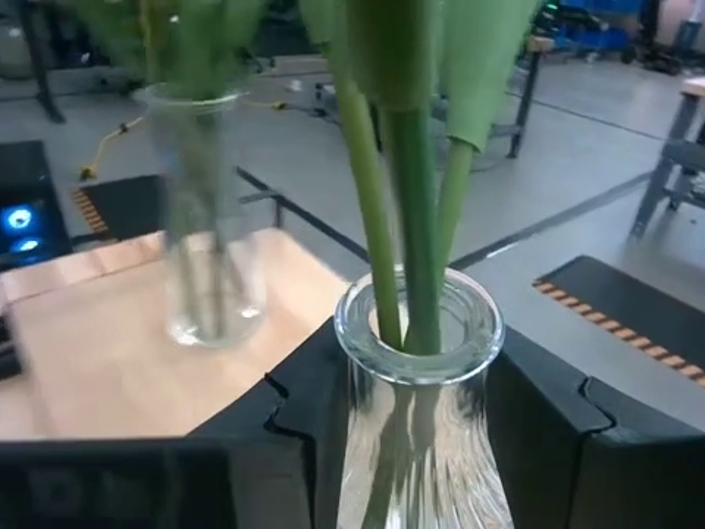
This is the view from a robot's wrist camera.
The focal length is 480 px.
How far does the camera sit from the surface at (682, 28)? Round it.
501 cm or so.
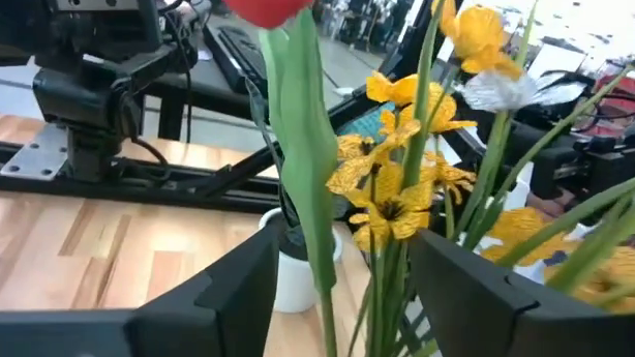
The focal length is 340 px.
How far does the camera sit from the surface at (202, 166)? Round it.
53 cm or so.
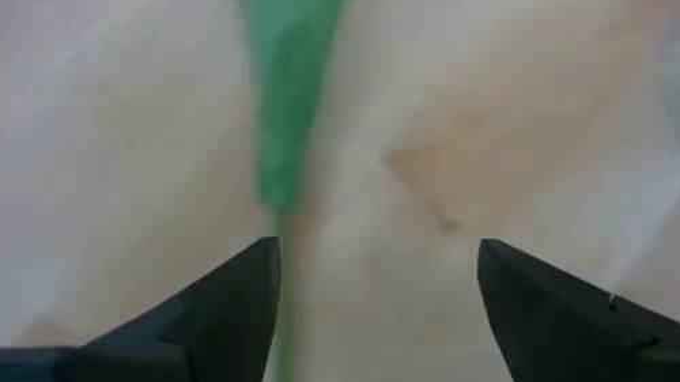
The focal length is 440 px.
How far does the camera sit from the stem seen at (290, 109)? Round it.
14 cm or so.
